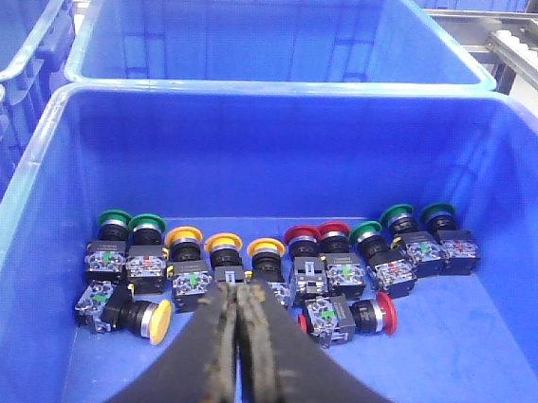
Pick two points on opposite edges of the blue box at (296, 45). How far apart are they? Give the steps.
Actual span ≈ 42.6 cm
Endpoints: (73, 45), (459, 45)
Span in the image = 459 − 73 = 386 px
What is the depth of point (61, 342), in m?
0.36
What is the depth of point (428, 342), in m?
0.42
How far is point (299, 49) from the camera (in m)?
0.73
